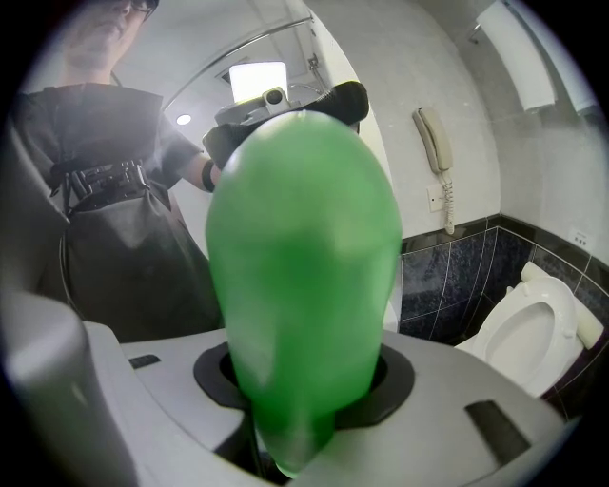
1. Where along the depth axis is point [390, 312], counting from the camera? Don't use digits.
Sixty-nine centimetres.
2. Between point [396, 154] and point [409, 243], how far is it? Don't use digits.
Thirty-two centimetres.
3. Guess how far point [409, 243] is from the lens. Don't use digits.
Forty-eight centimetres.
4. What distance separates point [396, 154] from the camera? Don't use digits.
Thirty-seven centimetres.
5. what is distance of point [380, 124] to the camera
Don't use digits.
Thirty-five centimetres.
